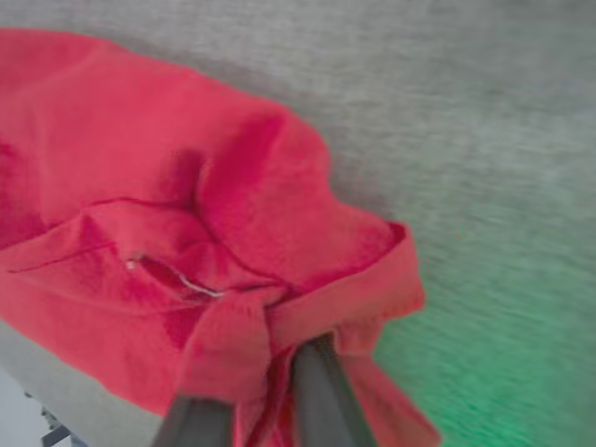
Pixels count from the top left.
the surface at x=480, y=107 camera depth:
0.066 m
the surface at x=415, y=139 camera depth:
0.073 m
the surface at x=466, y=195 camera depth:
0.071 m
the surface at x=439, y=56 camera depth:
0.066 m
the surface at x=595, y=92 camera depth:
0.059 m
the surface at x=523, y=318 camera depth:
0.074 m
